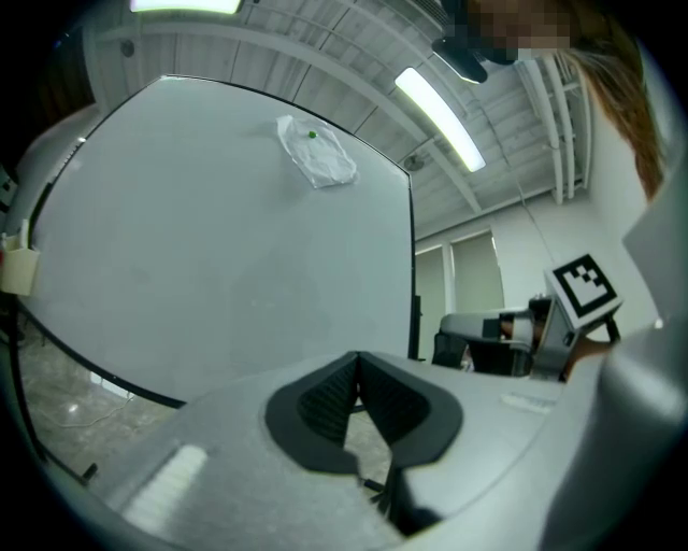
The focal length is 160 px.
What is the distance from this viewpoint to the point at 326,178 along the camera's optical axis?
1.235 ft

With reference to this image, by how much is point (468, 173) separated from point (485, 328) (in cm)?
230.8

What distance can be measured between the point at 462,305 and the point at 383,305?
92.59 inches

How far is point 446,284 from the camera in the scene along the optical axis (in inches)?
90.14

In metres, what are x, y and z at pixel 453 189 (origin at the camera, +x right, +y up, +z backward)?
(1.392, 1.140, -1.821)

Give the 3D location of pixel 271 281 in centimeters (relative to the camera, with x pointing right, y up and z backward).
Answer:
(-14.0, -1.2, -27.5)

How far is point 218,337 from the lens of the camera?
0.211 m

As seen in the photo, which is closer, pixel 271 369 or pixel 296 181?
pixel 271 369

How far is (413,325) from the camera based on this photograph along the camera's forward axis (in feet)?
1.463

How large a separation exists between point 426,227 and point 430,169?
3.927 feet

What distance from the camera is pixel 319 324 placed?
0.306 metres

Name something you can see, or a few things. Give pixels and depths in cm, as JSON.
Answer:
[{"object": "crumpled white cloth", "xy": [317, 154], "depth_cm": 38.1}]

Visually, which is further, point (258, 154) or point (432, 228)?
point (432, 228)

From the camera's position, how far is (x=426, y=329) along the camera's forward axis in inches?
94.62

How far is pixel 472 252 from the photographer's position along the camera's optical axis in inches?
84.76

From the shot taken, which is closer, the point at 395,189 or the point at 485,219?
the point at 395,189

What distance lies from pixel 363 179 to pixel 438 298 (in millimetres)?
2460

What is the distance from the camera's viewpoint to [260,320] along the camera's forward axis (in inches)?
9.93
